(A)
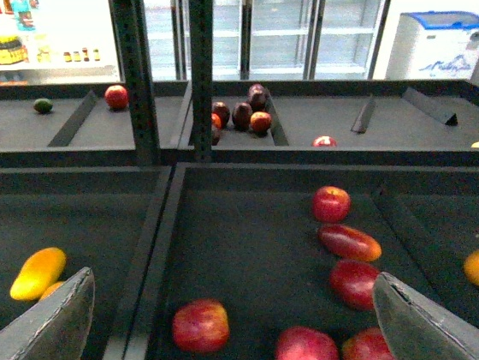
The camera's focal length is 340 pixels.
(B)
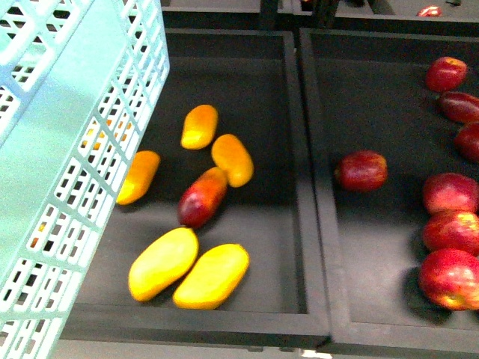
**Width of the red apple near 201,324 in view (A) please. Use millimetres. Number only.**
83

